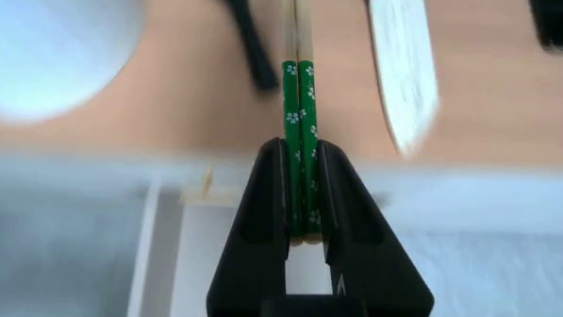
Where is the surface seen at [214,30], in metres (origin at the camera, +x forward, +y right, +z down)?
(0.280, -0.062, -0.117)

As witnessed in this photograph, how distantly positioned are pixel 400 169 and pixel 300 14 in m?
0.163

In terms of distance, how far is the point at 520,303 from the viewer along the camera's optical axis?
906 millimetres

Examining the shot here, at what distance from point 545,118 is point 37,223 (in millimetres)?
1343

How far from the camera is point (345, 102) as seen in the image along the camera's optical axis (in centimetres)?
25.9

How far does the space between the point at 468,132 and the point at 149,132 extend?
0.263 meters

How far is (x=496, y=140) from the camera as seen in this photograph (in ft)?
0.841

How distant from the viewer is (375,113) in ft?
0.842

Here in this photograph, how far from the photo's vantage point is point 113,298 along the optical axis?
98.1cm

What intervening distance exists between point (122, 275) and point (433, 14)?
3.610 ft

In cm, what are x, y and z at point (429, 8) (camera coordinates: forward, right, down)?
(29.2, 14.1, -14.2)

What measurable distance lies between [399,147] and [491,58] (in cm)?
12.5

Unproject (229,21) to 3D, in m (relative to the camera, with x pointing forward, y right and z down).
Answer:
(0.284, -0.048, -0.128)

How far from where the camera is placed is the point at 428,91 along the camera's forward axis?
254mm

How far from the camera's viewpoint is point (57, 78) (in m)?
0.221

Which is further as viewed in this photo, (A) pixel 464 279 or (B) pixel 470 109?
(A) pixel 464 279

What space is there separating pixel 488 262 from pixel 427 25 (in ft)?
3.046

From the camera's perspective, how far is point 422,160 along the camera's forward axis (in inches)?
9.97

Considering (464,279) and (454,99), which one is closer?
(454,99)

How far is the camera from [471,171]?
256 millimetres

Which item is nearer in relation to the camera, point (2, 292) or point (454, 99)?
point (454, 99)
